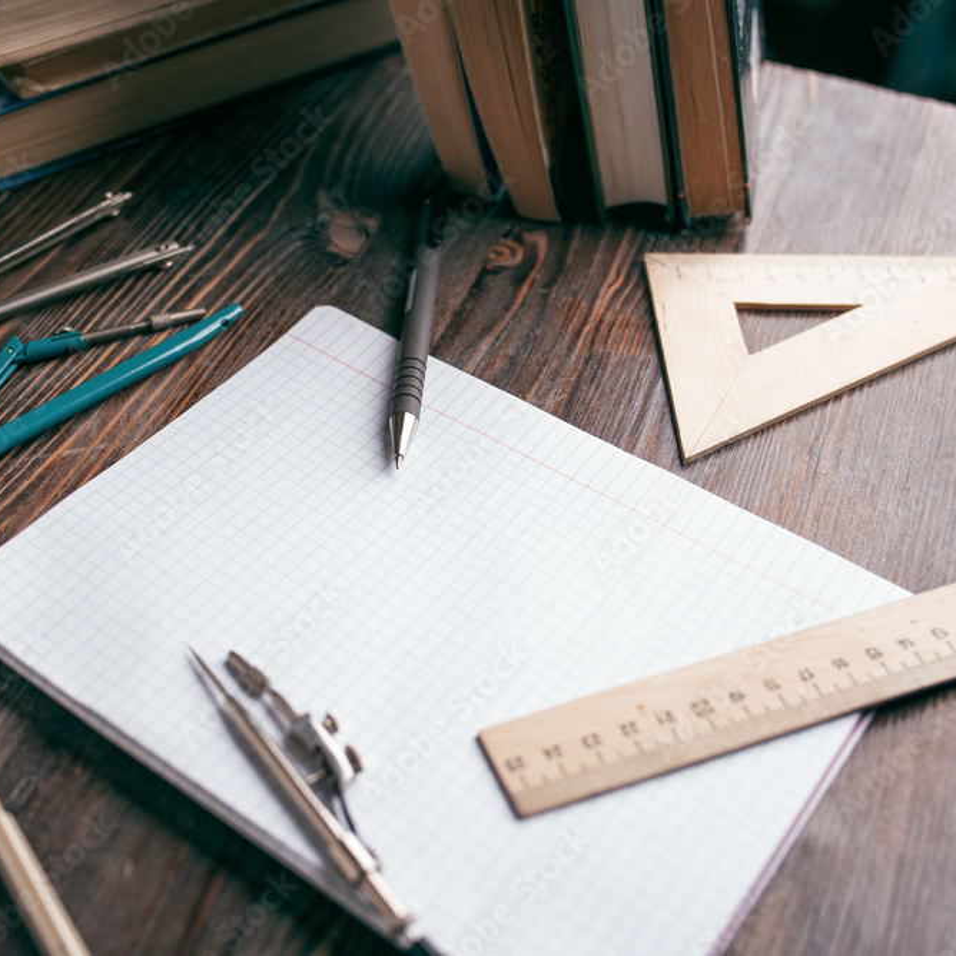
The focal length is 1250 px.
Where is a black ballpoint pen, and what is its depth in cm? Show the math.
Pixel: (415, 339)
Edge pixels: (398, 465), (430, 196)
Apparent size = sqrt((430 - 398)**2 + (465 - 196)**2) = 271 px
True size ~ 9.3 cm
Depth = focal length * true size / apparent size = 1250 * 9.3 / 271 = 42.9 cm
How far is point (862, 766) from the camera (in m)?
0.335
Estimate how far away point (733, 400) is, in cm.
41.6
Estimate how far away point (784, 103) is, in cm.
52.5
